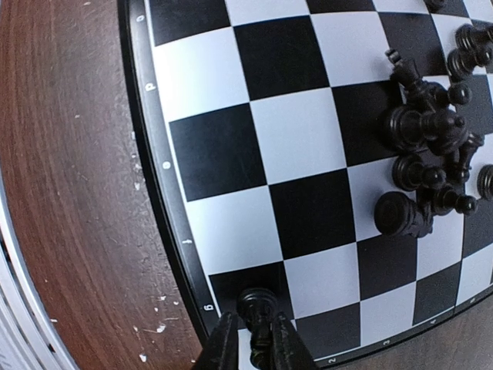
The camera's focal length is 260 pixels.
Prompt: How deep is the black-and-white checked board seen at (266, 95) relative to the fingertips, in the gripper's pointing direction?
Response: About 3.5 centimeters.

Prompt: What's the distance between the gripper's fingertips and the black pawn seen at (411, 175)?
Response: 8.4 centimeters, roughly.

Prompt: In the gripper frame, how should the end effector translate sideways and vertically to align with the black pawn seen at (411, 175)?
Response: Move the gripper 6.1 centimeters to the right and 5.4 centimeters up.

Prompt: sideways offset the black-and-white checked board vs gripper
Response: 0.4 centimeters to the right, more or less.

